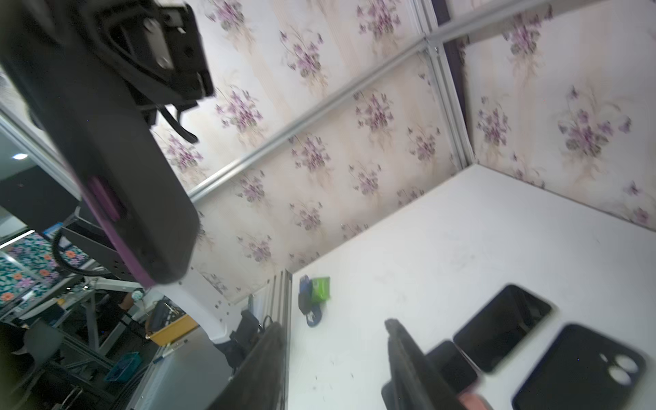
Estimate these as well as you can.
[request] Who's farther from the camera here, the point at (186, 178) or the black case at (578, 372)? Answer in JSON.
[reply] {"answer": "point at (186, 178)"}
[request] Who's farther from the camera here, the point at (493, 73) or the point at (400, 354)? Answer in JSON.
[reply] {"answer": "point at (493, 73)"}
[request] How much distance separates the camera from the point at (376, 132), in centimeters? A rough figure will do. Answer in JSON.
[reply] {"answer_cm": 73}
[request] Estimate, in the real 3D scene, the distance from the point at (493, 73) to the black case at (578, 372). I need it in centimeters. A rough figure will do. Answer in JSON.
[reply] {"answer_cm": 59}
[request] What is the distance between the camera and the point at (404, 226), in centimeters? A rough figure will do. Answer in JSON.
[reply] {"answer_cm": 69}
[request] what is distance of the point at (300, 178) to the camera
I need it in centimeters. A rough figure will do. Answer in JSON.
[reply] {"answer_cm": 75}
[request] Estimate depth: the point at (243, 138). I need it in centimeters. A rough figure will do. Answer in JSON.
[reply] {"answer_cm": 68}
